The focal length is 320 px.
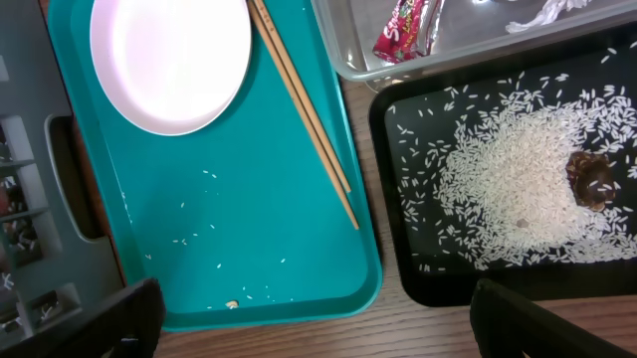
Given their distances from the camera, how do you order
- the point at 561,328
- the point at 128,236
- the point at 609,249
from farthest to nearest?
the point at 128,236, the point at 609,249, the point at 561,328

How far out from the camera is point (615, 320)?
0.263m

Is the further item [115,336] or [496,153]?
[496,153]

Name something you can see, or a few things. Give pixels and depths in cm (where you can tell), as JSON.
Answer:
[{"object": "black tray", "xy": [392, 199], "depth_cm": 29.8}, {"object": "clear tub", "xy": [347, 40]}, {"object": "teal tray", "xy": [289, 260], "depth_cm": 33.7}, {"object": "pink-white plate", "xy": [170, 60], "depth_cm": 33.7}, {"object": "red wrapper", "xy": [404, 29], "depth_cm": 26.1}]

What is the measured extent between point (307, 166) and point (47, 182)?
0.289 meters

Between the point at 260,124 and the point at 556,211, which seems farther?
the point at 260,124

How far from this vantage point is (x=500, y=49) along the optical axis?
25.6 cm

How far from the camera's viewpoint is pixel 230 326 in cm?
36.1

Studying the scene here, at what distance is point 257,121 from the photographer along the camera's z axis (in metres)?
0.323

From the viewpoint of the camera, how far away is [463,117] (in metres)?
0.271

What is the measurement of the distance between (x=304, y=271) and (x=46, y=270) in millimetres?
271

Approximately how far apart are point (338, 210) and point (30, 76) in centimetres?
37.0

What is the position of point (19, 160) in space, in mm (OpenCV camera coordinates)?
(-312, -18, 337)

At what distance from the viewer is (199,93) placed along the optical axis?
0.333 meters

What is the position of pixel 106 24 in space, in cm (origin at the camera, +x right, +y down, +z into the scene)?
(-22.3, -16.4, 34.2)

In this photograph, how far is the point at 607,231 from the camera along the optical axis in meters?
0.254

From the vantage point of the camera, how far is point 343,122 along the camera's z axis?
0.288m
